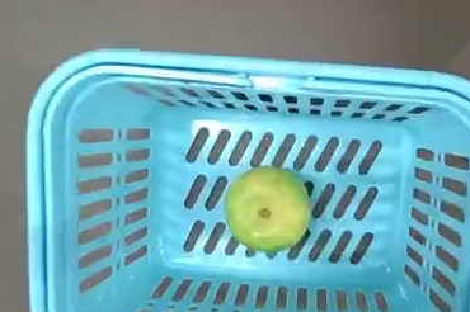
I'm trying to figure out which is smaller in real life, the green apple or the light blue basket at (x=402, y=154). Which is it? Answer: green apple
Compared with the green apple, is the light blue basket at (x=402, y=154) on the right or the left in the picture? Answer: right
